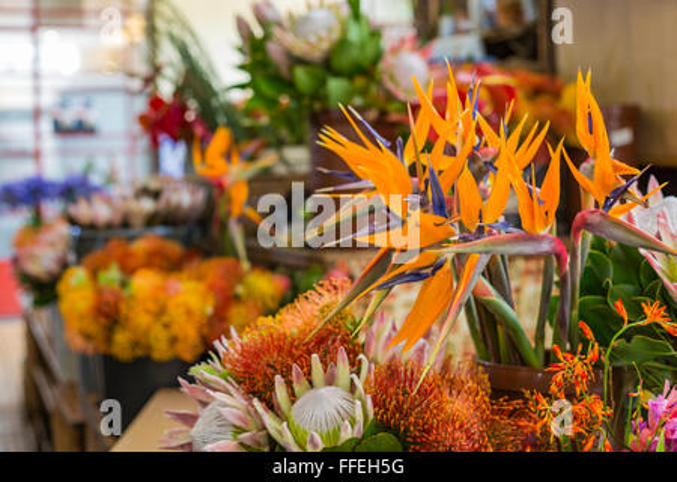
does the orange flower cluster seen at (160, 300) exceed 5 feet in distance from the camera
Yes.
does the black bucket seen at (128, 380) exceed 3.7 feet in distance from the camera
Yes.
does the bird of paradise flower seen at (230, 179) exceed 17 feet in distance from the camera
No.
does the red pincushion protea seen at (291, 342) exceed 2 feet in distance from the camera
Yes.
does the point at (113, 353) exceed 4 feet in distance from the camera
Yes.
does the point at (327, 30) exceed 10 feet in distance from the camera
No.
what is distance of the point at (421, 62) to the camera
7.0 feet.
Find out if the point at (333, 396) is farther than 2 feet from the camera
Yes.
